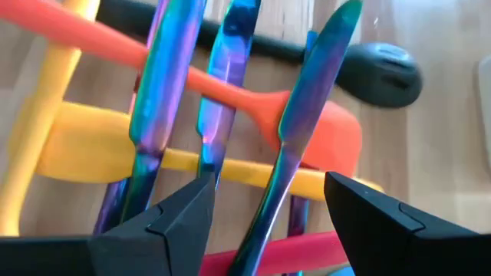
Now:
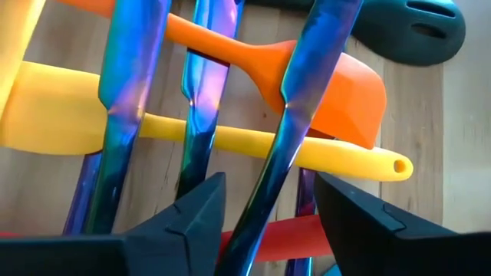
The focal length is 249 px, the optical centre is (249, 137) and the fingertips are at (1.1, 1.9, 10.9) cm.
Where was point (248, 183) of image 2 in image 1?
[248, 209]
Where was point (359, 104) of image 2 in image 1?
[340, 143]
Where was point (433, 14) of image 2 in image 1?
[397, 69]
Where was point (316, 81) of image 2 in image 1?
[307, 123]
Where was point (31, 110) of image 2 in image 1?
[67, 144]
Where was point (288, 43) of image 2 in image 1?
[283, 92]
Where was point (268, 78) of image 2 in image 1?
[268, 121]
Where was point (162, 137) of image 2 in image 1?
[178, 168]
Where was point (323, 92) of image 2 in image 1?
[312, 132]
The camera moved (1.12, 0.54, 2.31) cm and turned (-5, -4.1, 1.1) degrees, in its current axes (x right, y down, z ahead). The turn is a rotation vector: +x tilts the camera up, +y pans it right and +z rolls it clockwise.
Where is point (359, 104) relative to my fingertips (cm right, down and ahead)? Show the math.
Same point in image 1: (340, 143)
Lens distortion: small
Without the rotation = (340, 143) rotated by (5, 4.1, -1.1) degrees = (361, 119)
Shift in y = 119 - 104 = 15 px
Pixels from centre = 119 - 137 = -18 px
Depth = (focal length * move down - pixels from centre * move ahead) / shift = (249 * 0.54 - (-18) * 2.31) / 15 = (134.46 - (-41.58)) / 15 = 176.04 / 15 = 11.7 cm
Right of the camera = (x - centre x) * depth / focal length = (359 - 249) * 11.7 / 249 = 5.2 cm
Down from the camera = (y - centre y) * depth / focal length = (104 - 137) * 11.7 / 249 = -1.6 cm
From the fingertips = (right, down, depth) - fingertips = (5.2, -1.6, 11.7) - (1.1, 1.9, 10.9) = (4.1, -3.5, 0.8) cm
Between the fingers? no
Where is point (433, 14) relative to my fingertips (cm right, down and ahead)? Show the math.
Same point in image 1: (397, 69)
Lens distortion: small
Without the rotation = (397, 69) rotated by (5, 4.1, -1.1) degrees = (426, 38)
Shift in y = 38 - 14 = 24 px
Pixels from centre = 38 - 137 = -99 px
Depth = (focal length * move down - pixels from centre * move ahead) / shift = (249 * 0.54 - (-99) * 2.31) / 24 = (134.46 - (-228.69)) / 24 = 363.15 / 24 = 15.1 cm
Right of the camera ≈ 11.3 cm
Down from the camera ≈ -7.6 cm
From the fingertips = (right, down, depth) - fingertips = (11.3, -7.6, 15.1) - (1.1, 1.9, 10.9) = (10.2, -9.5, 4.2) cm
Between the fingers? no
